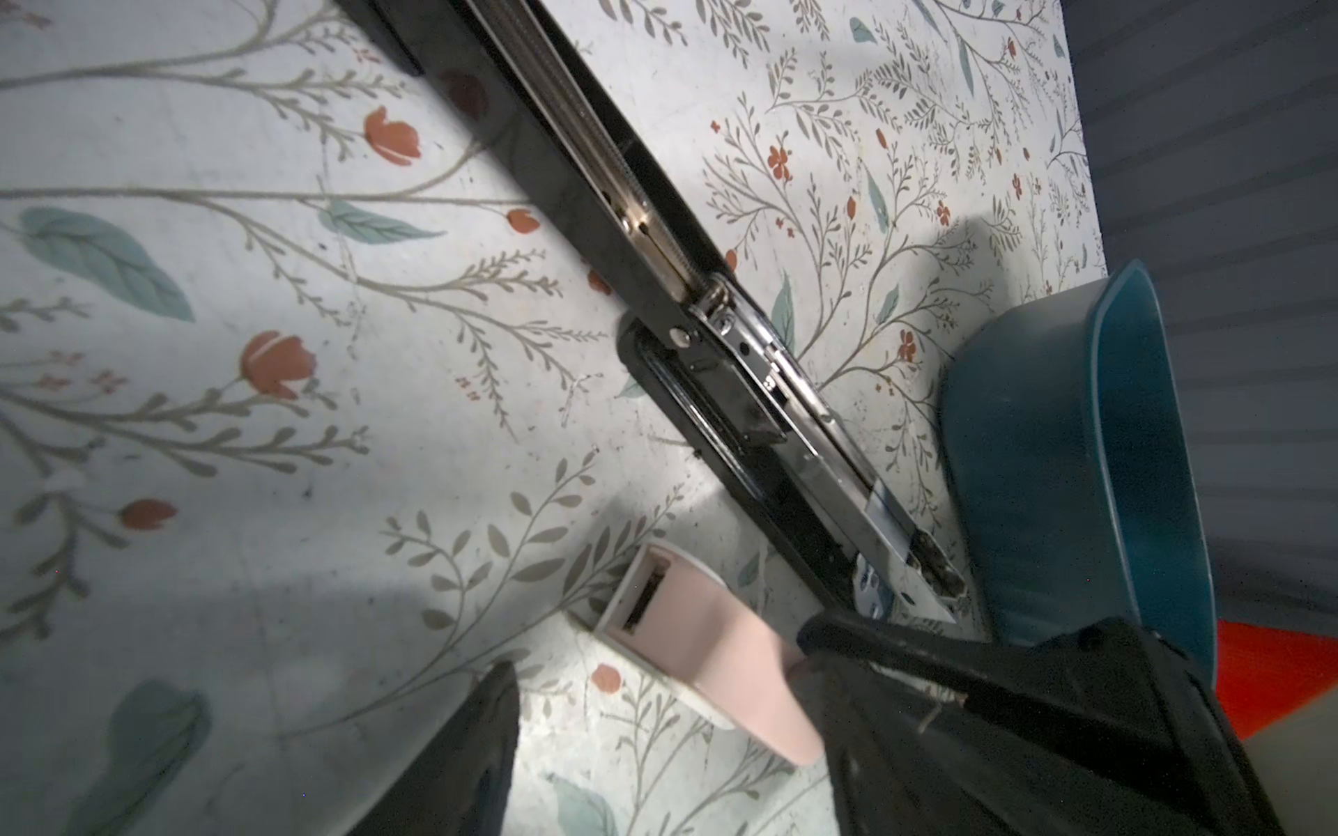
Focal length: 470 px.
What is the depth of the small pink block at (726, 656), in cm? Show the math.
Real span ≈ 5.4 cm
Edges: (622, 580), (804, 713)
Apparent span = sqrt((804 - 622)^2 + (713 - 580)^2) = 225 px
Depth = focal length * real span / apparent span = 470 * 5.4 / 225 = 11.3 cm
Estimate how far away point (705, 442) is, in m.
0.146
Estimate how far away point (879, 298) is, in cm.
22.0
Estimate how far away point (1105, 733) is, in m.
0.109
